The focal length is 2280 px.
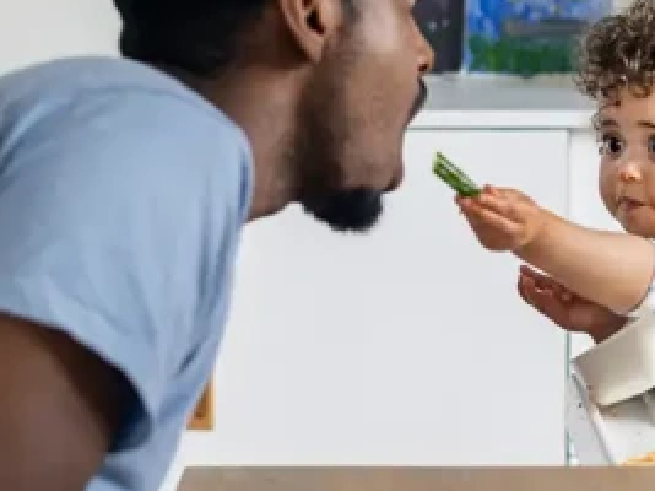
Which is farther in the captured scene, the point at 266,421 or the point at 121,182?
the point at 266,421

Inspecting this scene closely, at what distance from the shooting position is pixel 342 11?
59.4 inches

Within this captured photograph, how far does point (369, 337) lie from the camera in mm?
3254

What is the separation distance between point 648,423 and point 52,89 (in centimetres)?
91

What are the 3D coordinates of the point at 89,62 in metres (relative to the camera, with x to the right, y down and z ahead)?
(-0.14, -0.11, 1.41)

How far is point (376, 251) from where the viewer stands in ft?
10.6

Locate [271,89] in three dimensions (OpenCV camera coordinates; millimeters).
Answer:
(-37, -103, 1525)

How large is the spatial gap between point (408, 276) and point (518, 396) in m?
0.23

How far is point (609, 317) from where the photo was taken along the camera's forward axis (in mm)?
2331

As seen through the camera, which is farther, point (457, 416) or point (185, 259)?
point (457, 416)

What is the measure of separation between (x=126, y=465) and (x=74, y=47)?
233 cm

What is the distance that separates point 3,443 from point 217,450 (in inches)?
82.8

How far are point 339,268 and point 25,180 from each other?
1.97 meters

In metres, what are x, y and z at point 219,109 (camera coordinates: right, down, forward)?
(-0.07, -0.09, 1.52)

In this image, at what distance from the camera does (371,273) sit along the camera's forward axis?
3.25m

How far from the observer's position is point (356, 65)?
153cm

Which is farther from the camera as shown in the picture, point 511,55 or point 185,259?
point 511,55

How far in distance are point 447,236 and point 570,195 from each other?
0.19 metres

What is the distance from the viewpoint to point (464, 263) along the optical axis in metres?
3.24

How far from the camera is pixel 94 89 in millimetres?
1348

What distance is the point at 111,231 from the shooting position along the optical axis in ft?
4.12
